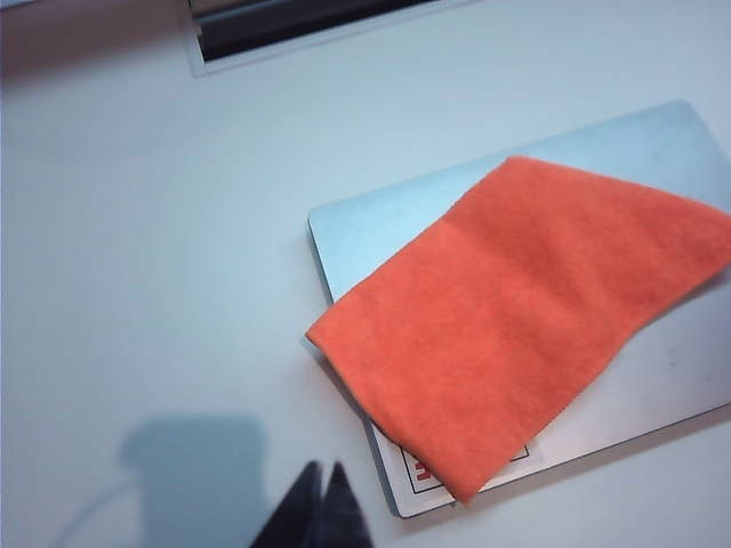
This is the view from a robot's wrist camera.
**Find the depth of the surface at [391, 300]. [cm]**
Approx. 36.0 centimetres

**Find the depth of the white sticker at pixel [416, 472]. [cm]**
Approx. 32.7 centimetres

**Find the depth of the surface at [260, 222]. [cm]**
Approx. 42.4 centimetres

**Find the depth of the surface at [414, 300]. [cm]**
Approx. 36.1 centimetres

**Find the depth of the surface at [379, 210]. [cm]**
Approx. 39.8 centimetres

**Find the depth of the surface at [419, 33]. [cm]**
Approx. 49.4 centimetres

